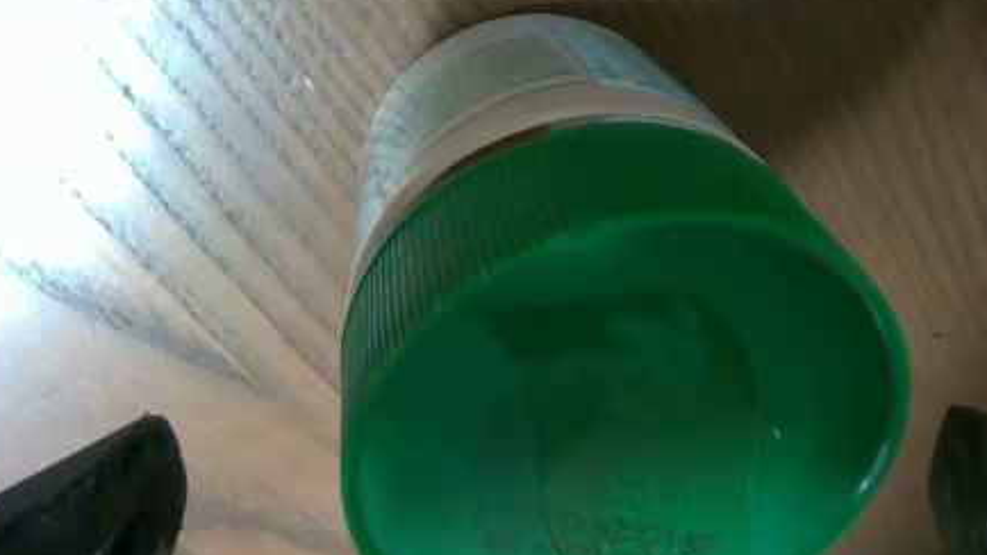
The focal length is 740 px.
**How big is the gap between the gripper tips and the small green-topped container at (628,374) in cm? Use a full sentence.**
Distance from the claw tips to the small green-topped container is estimated at 2.6cm.

